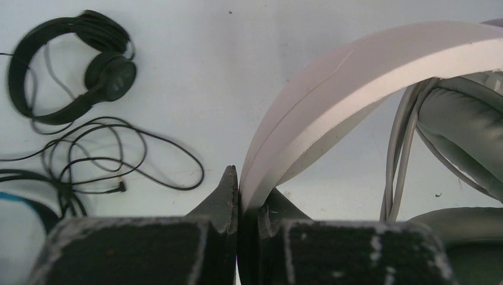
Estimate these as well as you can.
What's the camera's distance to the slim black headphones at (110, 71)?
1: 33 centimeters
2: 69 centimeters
1
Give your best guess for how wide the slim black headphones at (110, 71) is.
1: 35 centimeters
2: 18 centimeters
2
